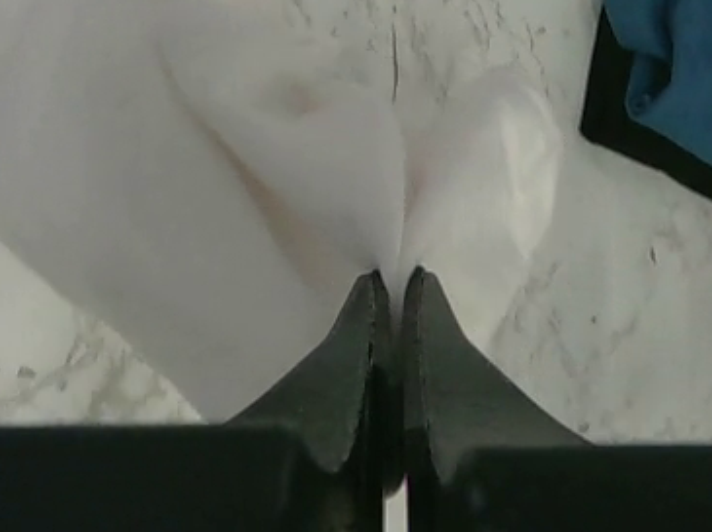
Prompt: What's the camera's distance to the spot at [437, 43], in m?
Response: about 0.516 metres

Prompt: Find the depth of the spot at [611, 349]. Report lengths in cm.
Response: about 59.3 centimetres

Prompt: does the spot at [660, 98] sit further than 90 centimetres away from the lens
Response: no

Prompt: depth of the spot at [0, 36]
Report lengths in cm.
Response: about 40.3 centimetres

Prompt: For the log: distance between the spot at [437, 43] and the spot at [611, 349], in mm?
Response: about 273 millimetres

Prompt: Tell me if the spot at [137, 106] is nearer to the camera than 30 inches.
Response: yes

